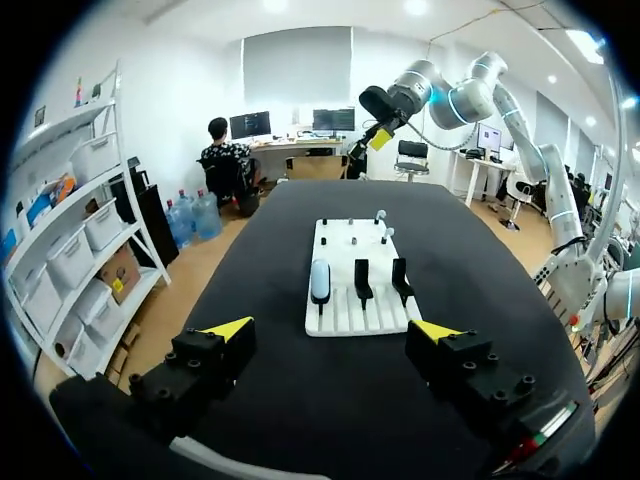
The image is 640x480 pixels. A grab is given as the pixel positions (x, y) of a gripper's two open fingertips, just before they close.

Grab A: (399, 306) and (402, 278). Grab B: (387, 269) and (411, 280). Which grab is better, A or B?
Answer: B

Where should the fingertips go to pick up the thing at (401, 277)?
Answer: [[387, 287], [412, 285]]

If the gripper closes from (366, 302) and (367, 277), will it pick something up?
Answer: No

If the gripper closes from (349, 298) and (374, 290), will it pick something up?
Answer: Yes

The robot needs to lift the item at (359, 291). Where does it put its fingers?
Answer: [[347, 289], [376, 288]]

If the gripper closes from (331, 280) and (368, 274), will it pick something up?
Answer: No

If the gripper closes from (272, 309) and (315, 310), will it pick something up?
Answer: No

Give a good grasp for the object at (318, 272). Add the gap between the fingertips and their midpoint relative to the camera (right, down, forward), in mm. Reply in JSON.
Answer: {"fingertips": [[303, 288], [337, 288]], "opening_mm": 46, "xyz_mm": [-13, 60, 282]}

